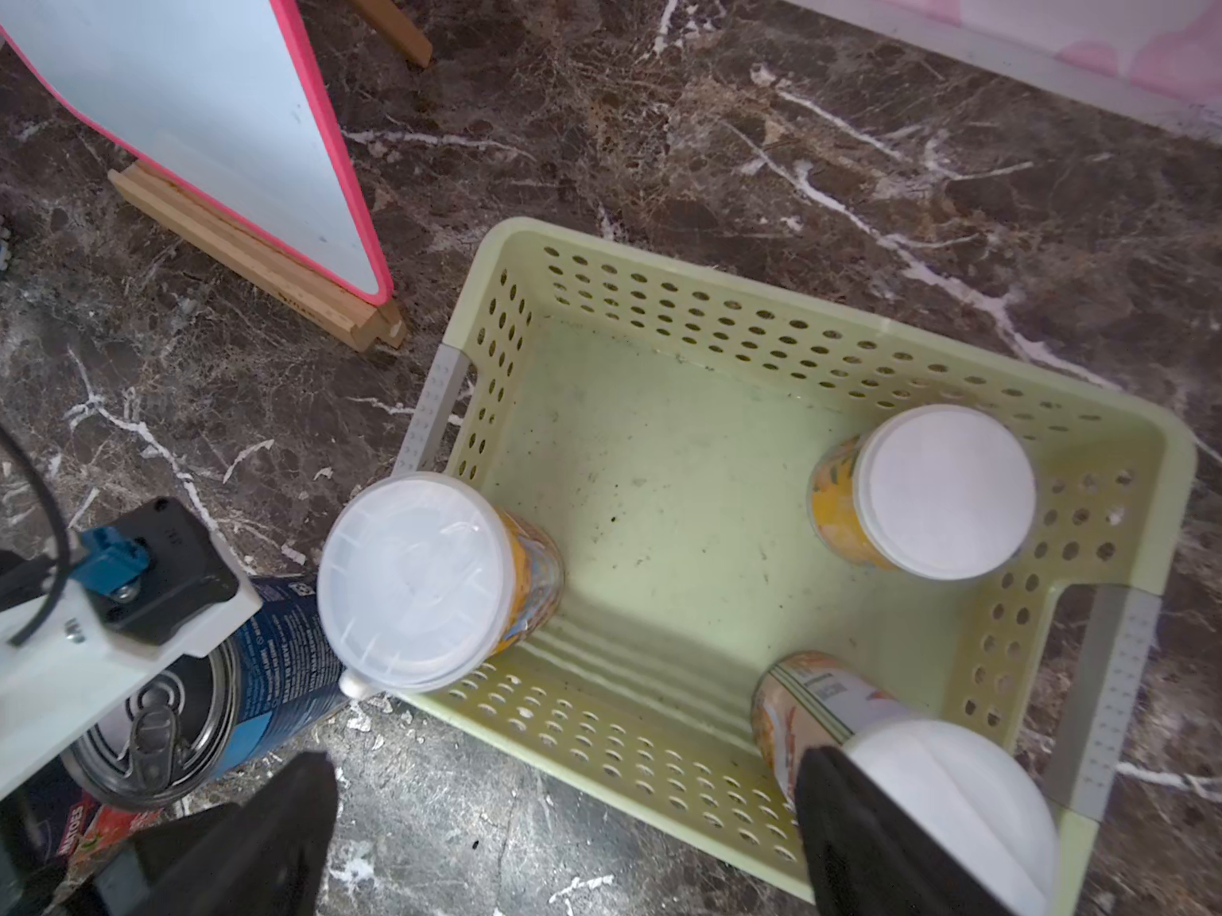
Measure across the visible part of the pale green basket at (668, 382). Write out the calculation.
True size ≈ 21.1 cm
Opposite edges: (690, 843), (845, 308)
Apparent size = √((845 − 690)² + (843 − 308)²) = 557 px
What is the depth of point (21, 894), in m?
0.15
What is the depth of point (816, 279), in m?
0.31
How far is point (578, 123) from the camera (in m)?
0.34
